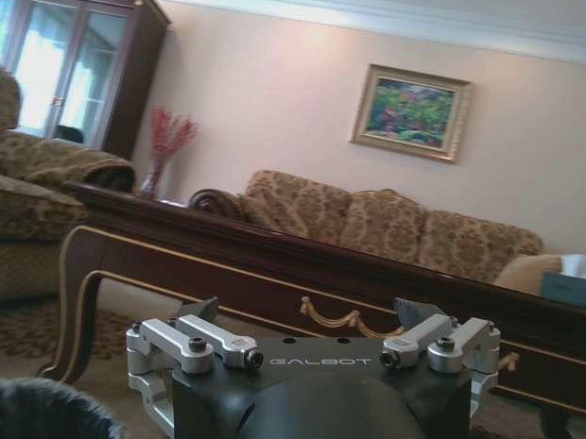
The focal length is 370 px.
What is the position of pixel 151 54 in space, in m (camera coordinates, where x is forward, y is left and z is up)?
(3.111, 1.197, 1.402)

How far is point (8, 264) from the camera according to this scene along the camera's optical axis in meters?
1.244

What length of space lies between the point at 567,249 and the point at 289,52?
261.0 centimetres

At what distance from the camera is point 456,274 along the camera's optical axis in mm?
2414

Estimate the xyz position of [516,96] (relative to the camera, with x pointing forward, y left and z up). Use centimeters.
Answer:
(282.7, -170.7, 94.0)

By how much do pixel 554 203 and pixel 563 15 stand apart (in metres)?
1.359

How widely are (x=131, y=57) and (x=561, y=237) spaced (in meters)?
3.522

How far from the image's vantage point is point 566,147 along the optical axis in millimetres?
2745

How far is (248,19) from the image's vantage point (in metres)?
3.169

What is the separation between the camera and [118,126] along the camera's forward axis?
2922mm

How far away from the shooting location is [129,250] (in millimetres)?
881

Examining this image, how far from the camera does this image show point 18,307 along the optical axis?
1359 mm

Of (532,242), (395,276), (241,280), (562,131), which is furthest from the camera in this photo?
(562,131)

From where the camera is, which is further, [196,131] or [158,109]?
[196,131]

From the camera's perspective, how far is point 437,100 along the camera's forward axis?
2.886m

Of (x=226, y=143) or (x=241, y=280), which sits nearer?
(x=241, y=280)

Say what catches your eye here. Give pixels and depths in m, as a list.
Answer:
- table [275,265]: 0.830 m

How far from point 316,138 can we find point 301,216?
2.535 ft
